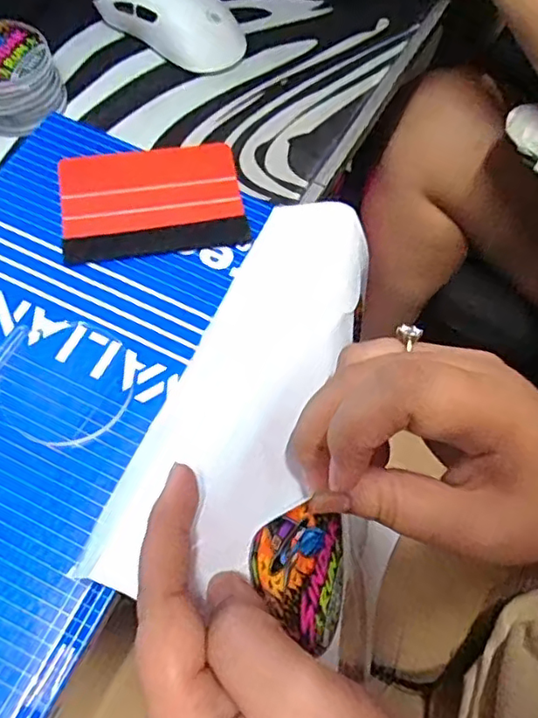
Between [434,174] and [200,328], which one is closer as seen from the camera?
[200,328]

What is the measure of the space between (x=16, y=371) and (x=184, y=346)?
82 mm

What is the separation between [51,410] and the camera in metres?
0.28

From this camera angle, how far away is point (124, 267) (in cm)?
32.0

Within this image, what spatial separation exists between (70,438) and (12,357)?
0.05 m

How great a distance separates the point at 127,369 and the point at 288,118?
226 millimetres

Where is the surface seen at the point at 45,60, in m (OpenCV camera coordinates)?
(-0.147, -0.196, 0.394)

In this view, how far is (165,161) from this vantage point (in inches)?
13.83

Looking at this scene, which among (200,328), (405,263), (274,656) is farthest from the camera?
(405,263)

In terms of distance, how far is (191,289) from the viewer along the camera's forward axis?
31.7cm

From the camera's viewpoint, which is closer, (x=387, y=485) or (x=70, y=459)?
(x=387, y=485)

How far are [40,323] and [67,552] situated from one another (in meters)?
0.12

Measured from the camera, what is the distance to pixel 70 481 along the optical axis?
26.7cm

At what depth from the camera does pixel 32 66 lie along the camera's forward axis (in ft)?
1.26

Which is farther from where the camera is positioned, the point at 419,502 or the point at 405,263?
the point at 405,263

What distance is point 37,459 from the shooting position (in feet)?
0.89

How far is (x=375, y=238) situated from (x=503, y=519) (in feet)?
1.69

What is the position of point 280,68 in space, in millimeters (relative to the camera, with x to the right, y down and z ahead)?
(9, -214, 443)

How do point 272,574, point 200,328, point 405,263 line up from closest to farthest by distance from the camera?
point 272,574
point 200,328
point 405,263

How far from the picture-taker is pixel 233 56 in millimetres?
436

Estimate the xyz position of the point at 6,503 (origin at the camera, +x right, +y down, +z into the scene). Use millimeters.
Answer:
(-116, 64, 260)

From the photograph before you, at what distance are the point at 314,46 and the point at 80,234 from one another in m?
0.25

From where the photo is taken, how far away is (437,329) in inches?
30.83
